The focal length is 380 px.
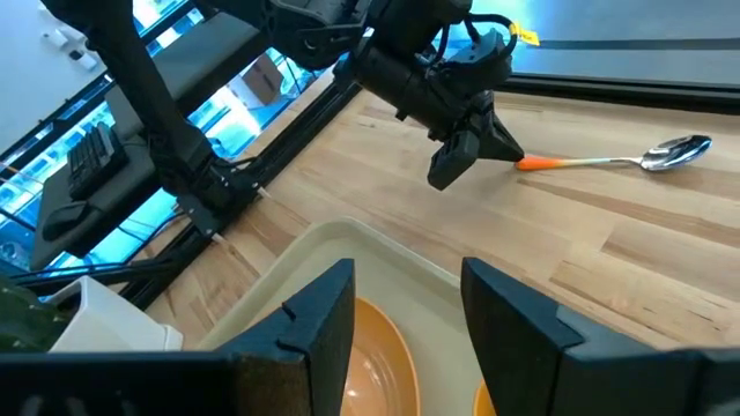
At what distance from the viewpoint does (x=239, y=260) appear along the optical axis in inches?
22.54

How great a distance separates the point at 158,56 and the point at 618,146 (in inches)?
51.47

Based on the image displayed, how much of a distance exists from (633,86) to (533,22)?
2.209m

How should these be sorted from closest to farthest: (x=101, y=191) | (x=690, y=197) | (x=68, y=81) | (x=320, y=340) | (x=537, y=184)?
(x=320, y=340) → (x=690, y=197) → (x=537, y=184) → (x=101, y=191) → (x=68, y=81)

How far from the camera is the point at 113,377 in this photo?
3.5 centimetres

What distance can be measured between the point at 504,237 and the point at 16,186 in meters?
3.498

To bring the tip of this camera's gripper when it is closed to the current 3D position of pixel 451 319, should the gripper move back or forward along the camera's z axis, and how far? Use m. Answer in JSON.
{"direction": "forward", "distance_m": 0.242}

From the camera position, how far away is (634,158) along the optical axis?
371 mm

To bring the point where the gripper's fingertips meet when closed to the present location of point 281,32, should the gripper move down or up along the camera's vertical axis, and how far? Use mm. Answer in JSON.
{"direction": "up", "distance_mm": 178}

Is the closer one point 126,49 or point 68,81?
point 126,49

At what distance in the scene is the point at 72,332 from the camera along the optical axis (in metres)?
0.389

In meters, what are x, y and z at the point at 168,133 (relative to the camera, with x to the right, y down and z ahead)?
(-0.292, -0.104, 0.519)

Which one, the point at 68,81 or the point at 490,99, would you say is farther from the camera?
the point at 68,81

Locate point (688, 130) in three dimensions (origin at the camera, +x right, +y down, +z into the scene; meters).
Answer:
(0.304, -0.077, 0.365)

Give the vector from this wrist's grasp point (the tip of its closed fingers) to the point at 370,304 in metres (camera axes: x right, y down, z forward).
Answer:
(-0.018, 0.075, 0.256)

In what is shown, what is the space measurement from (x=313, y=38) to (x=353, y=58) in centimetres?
3.9

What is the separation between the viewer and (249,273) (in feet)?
1.783

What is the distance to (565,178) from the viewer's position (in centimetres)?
39.6

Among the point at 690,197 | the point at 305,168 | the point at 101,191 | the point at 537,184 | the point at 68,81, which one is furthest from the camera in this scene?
the point at 68,81

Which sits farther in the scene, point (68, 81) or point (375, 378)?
point (68, 81)

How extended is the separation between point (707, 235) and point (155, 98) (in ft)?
1.983

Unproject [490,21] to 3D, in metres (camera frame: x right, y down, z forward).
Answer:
(0.103, -0.171, 0.343)

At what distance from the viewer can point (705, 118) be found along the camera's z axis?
0.363 m

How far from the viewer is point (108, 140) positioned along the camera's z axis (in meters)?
1.032

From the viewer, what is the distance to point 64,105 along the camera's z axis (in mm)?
2601

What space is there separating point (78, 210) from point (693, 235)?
1051mm

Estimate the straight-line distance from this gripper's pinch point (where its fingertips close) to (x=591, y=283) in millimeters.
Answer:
273
